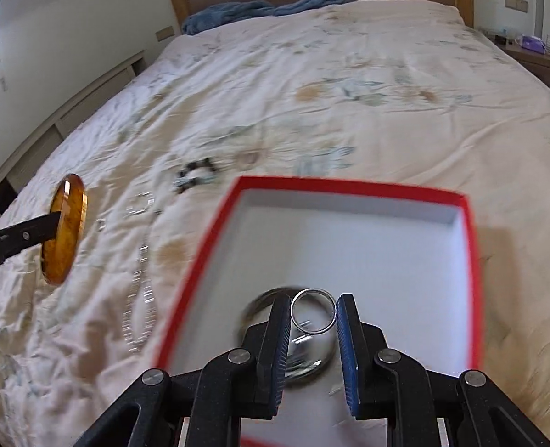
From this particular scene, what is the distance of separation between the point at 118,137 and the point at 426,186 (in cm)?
64.8

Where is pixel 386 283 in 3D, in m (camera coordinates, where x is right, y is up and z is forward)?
(0.085, -0.046, 0.204)

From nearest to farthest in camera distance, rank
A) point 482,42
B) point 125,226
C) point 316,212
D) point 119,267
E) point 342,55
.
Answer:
point 316,212, point 119,267, point 125,226, point 342,55, point 482,42

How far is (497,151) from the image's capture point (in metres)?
0.244

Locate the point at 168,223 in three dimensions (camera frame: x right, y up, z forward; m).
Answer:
(-0.125, 0.000, 0.316)

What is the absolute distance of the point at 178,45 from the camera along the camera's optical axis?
1252mm

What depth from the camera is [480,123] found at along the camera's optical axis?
0.286 meters

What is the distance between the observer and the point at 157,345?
0.733 ft

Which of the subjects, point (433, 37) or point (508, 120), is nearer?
point (508, 120)

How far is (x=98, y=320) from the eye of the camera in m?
0.251

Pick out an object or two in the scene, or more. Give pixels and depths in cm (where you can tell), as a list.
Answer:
- red box [352, 187]: 23.0 cm
- small silver ring [313, 295]

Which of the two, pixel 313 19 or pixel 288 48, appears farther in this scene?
pixel 313 19

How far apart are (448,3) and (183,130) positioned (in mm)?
1599

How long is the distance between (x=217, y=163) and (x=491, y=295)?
341 millimetres

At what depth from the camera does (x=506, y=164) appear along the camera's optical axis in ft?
0.753

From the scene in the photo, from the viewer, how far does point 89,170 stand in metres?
0.507

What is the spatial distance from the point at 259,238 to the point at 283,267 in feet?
0.131

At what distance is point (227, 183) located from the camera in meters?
0.337
